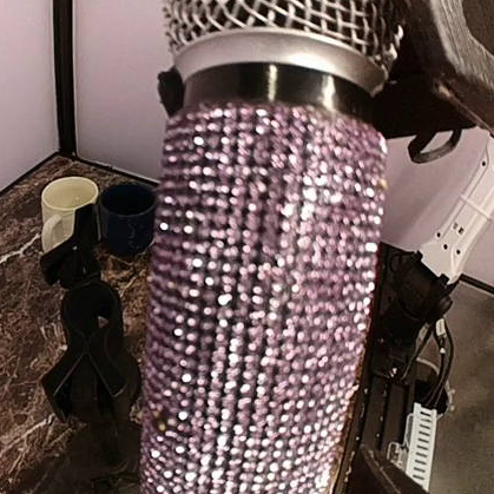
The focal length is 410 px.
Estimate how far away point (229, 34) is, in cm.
6.2
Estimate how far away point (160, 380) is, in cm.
7.3
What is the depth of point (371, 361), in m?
0.534
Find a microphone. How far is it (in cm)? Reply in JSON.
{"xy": [269, 213], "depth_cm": 6.3}
